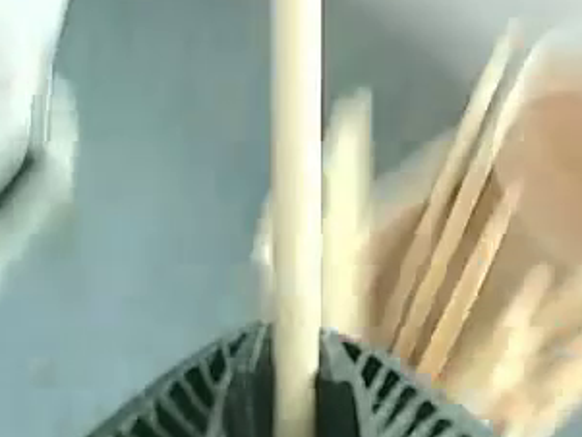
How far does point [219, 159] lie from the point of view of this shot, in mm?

roughly 478 mm

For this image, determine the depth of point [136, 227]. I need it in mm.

roughly 438 mm

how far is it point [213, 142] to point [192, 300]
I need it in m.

roughly 0.104 m

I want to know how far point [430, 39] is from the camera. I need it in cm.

roughly 57.3 cm

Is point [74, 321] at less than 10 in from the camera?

no

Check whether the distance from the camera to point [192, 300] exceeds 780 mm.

no

